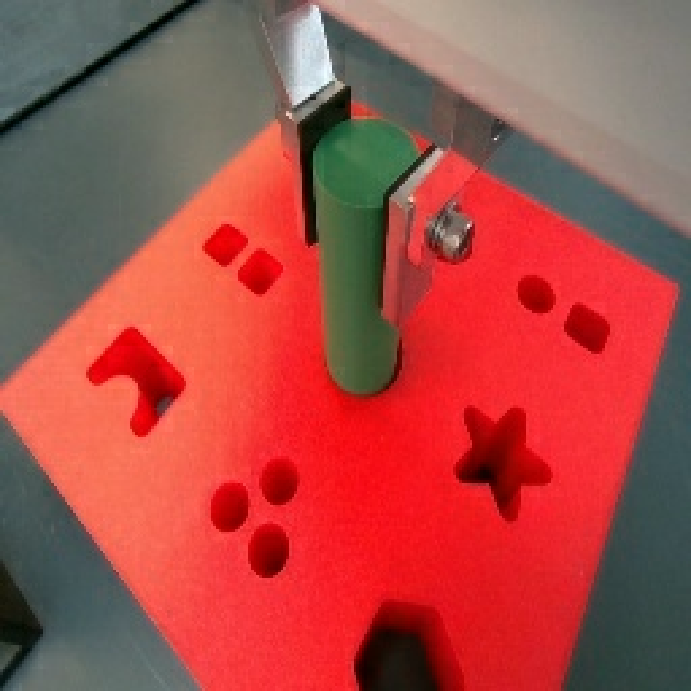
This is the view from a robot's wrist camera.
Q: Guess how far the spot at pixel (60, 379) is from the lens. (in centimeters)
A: 18.5 cm
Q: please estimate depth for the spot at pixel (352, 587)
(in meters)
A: 0.147 m
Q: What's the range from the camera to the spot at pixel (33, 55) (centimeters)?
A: 35.7 cm
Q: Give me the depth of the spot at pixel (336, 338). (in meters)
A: 0.159 m
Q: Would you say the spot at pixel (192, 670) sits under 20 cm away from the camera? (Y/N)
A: Y
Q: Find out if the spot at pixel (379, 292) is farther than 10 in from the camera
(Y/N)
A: N
